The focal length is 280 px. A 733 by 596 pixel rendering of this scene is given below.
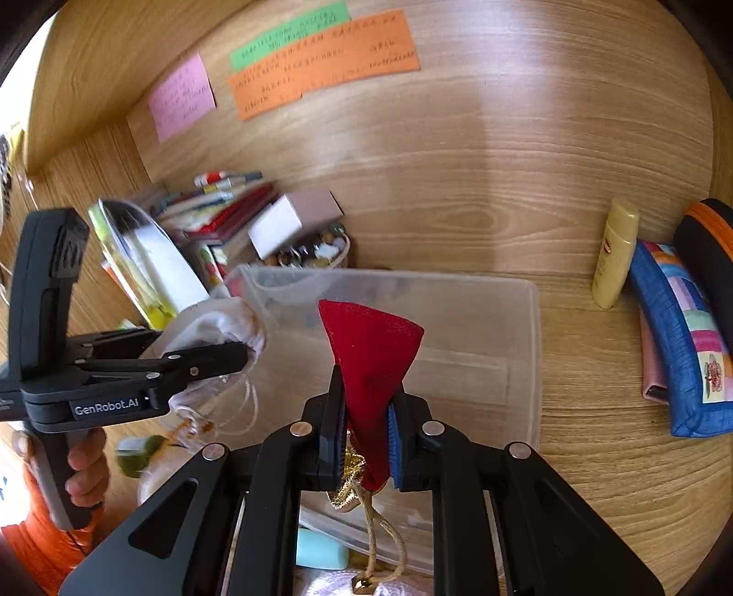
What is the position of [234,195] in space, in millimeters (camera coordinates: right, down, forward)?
(-126, -109, 246)

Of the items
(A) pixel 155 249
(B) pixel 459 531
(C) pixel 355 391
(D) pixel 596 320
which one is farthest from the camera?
(A) pixel 155 249

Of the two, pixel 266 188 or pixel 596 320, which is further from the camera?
pixel 266 188

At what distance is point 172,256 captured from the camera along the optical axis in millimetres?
255

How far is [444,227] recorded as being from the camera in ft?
0.896

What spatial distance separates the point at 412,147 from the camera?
0.231 metres

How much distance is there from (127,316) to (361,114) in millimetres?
463

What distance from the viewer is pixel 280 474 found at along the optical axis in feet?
0.187

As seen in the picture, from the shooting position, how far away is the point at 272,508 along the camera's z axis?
0.152 ft

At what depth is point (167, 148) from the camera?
31.4 cm

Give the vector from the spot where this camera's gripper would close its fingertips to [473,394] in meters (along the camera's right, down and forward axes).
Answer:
(0.081, 0.029, 0.059)

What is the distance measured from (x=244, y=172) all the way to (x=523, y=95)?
0.322 meters

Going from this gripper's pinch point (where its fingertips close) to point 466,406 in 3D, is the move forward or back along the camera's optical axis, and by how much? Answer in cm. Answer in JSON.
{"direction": "forward", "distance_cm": 5.3}

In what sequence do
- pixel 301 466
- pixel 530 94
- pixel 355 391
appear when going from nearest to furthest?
pixel 301 466 < pixel 355 391 < pixel 530 94

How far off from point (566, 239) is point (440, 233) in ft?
0.446

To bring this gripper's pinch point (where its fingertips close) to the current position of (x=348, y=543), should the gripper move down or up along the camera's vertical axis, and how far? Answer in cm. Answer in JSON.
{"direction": "down", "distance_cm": 5.2}

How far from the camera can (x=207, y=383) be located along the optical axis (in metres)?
0.142

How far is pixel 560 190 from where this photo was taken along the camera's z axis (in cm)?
19.7

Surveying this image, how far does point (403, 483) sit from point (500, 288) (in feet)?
0.458

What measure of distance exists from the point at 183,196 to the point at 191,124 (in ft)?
0.348

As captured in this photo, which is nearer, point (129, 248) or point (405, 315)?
point (405, 315)

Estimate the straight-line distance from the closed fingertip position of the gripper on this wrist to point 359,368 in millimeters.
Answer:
37

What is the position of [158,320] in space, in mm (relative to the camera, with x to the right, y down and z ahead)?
(-289, 23, 328)

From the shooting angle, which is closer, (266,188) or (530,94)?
(530,94)

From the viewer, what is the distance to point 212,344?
0.150 metres

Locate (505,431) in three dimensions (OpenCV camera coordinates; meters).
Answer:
(0.096, 0.085, 0.159)

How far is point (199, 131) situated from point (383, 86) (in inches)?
10.03
